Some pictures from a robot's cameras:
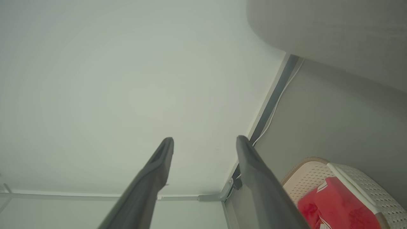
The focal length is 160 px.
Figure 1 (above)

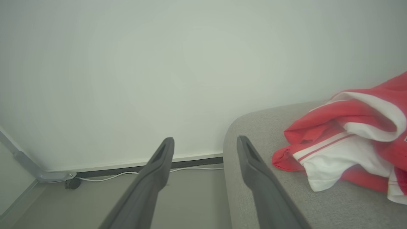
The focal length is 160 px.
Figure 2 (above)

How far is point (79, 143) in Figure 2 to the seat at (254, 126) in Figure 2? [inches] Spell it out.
thirty inches
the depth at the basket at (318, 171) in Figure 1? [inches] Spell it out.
seventeen inches
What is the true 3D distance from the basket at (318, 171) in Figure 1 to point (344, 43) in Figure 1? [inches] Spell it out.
fifteen inches
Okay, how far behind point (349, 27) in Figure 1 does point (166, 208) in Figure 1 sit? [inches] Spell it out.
thirty-one inches
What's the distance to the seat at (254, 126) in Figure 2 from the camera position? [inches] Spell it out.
fifteen inches
